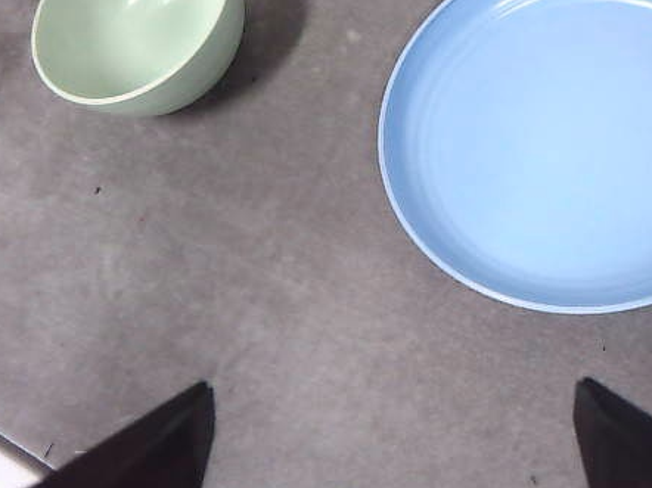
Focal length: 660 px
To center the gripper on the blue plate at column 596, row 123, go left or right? right
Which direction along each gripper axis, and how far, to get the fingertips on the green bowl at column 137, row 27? left: 16.5 centimeters, then up: 4.6 centimeters, then forward: 34.9 centimeters
